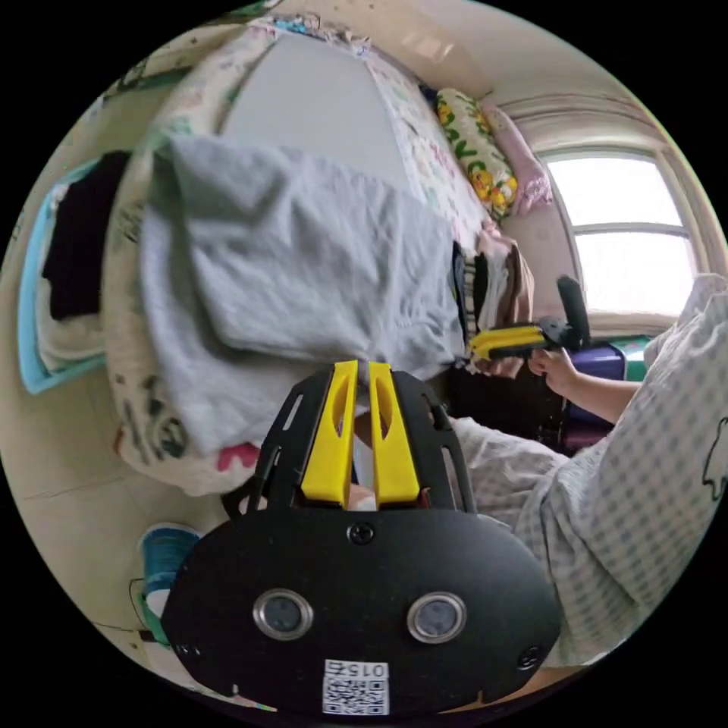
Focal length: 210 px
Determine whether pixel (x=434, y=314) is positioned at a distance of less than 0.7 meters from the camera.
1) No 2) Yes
2) Yes
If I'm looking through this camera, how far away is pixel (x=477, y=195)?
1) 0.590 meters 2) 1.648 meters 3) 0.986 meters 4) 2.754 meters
3) 0.986 meters
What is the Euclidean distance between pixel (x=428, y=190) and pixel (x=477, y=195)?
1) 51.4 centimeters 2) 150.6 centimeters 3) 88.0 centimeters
3) 88.0 centimeters
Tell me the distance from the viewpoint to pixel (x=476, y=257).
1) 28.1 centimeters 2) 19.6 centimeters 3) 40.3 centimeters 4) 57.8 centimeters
4) 57.8 centimeters
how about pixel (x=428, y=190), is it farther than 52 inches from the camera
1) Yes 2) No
2) No
